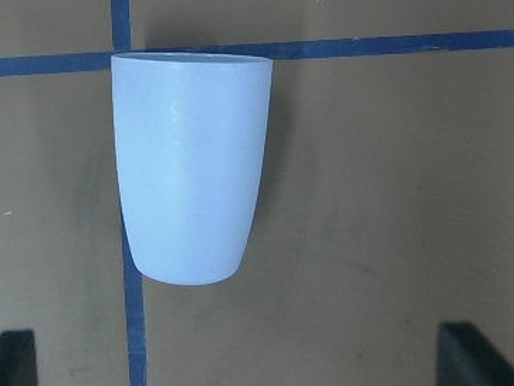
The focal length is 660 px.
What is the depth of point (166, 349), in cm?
36.5
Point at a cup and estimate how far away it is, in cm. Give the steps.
Pixel: (190, 109)
Opposite edges: (118, 168), (260, 168)
Size in the image = 260 - 118 = 142 px
Physical size ~ 6.7 cm
Distance from the camera = focal length * physical size / size in the image = 660 * 6.7 / 142 = 31.1 cm
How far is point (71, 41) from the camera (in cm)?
35.8
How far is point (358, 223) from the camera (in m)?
0.37
